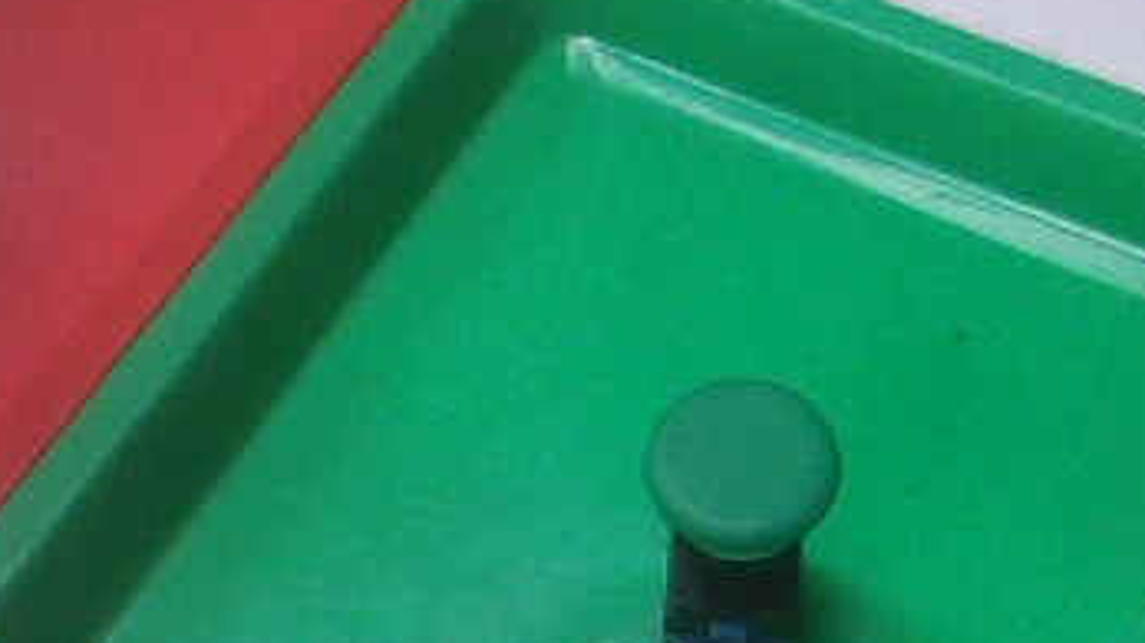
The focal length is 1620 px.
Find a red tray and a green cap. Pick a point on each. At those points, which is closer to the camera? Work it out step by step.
Red tray: pixel (24, 14), depth: about 46.7 cm
Green cap: pixel (744, 459), depth: about 31.2 cm
Comparison: 31.2 < 46.7
Answer: green cap
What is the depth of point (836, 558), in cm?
38.4
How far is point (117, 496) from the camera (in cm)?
37.5
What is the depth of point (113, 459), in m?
0.373
